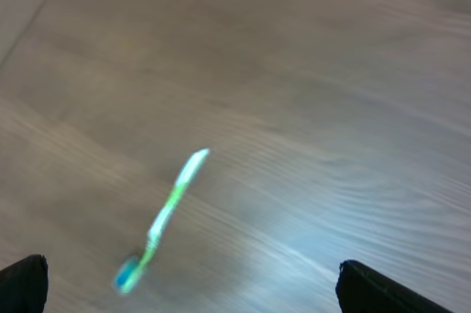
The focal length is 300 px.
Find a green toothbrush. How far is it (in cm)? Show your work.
Pixel: (131, 271)
Endpoints: (119, 291), (207, 149)
Span in the image = √((207 - 119)² + (291 - 149)²) = 167 px
Real span ≈ 20.1 cm
Depth = focal length × real span / span in the image = 300 × 20.1 / 167 = 36.1 cm
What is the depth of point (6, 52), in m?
0.44
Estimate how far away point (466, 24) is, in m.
0.38
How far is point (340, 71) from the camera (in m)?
0.38
